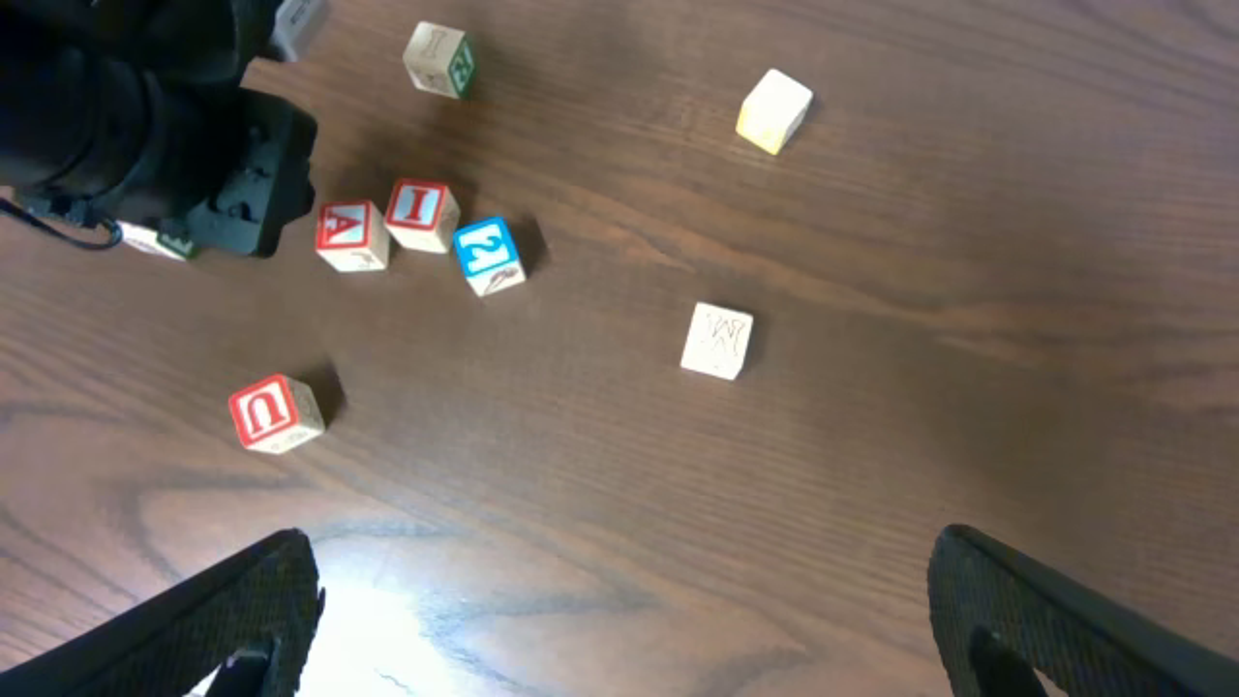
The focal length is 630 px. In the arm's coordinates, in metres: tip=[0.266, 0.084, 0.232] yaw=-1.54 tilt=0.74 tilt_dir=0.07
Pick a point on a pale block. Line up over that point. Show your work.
Pale block: pixel (717, 347)
Going straight down, the gripper lands at: (630, 554)
Gap right in the image ~ 0.045 m
Gap up in the image ~ 0.103 m
Image right, in the arm's axes = (cos(yaw), sin(yaw)) = (cos(-1.54), sin(-1.54)) = (0.031, -1.000)
Image up, in the arm's axes = (-sin(yaw), cos(yaw)) = (1.000, 0.031)
Move = gap right * image right + gap up * image up = 0.045 * (0.031, -1.000) + 0.103 * (1.000, 0.031) = (0.104, -0.042) m
Target = tip + move = (0.266, 0.084) + (0.104, -0.042) = (0.370, 0.042) m
Distance to move = sqrt(0.104**2 + (-0.042)**2) = 0.112 m
Lined up already (within 0.02 m)? 0.112 >= 0.02, so no
